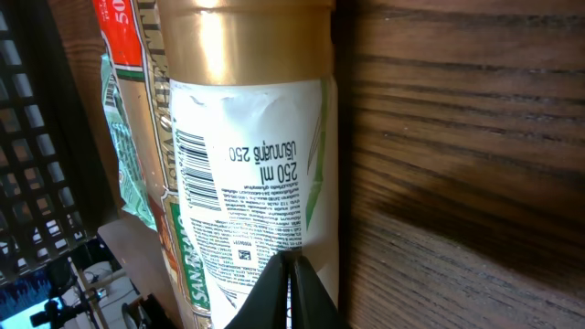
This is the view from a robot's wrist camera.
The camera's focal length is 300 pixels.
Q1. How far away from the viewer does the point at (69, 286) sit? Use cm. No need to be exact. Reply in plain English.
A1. Looks like 210 cm.

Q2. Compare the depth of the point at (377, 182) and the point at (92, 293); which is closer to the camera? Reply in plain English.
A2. Closer: the point at (377, 182)

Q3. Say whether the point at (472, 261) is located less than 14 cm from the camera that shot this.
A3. yes

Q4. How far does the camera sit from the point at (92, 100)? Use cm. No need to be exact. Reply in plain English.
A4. Somewhere near 35 cm.

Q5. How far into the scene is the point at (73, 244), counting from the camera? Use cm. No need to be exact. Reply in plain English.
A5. Maybe 42 cm.

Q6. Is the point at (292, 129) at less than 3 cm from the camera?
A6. no

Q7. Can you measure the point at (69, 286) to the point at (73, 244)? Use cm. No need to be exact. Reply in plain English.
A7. Roughly 224 cm in a straight line.

